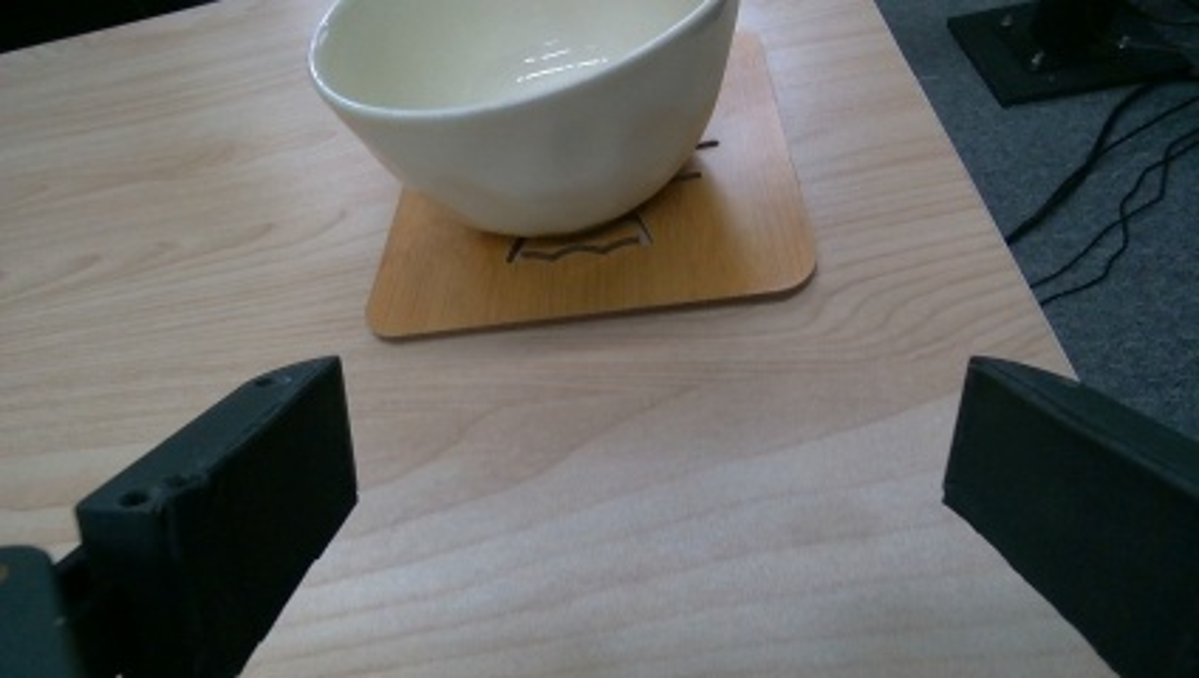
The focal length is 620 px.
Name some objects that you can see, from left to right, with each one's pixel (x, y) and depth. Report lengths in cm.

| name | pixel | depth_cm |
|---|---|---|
| white ceramic bowl | [518, 117] | 13.5 |
| brown wooden board | [730, 224] | 18.7 |
| black metal base | [1016, 69] | 115.1 |
| black cable | [1044, 210] | 97.9 |

